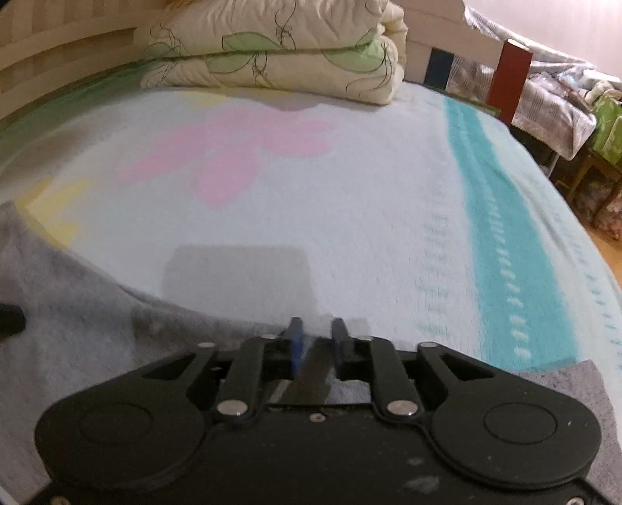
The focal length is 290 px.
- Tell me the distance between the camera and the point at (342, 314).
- roughly 177 mm
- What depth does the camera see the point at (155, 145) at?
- roughly 317 mm
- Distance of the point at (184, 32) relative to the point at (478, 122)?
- roughly 739 mm
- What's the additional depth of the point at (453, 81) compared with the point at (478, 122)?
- roughly 131 mm
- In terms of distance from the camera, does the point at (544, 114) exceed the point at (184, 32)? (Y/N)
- Y
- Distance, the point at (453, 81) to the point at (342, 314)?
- roughly 928 mm
